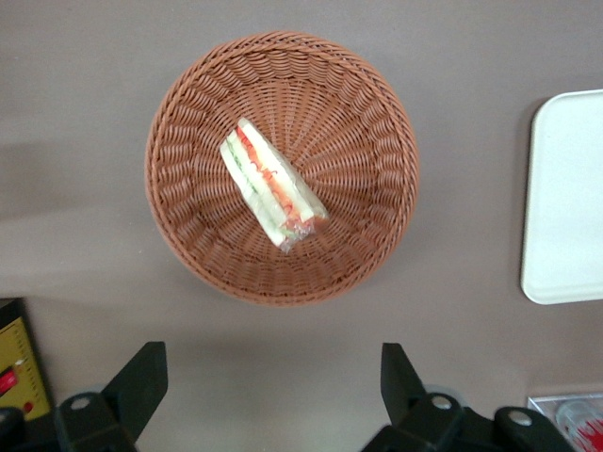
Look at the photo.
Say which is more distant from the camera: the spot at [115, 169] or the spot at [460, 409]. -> spot at [115, 169]
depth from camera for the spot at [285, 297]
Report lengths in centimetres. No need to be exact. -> 43
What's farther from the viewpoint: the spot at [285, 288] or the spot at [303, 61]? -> spot at [285, 288]
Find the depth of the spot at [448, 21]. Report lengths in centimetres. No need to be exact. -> 40
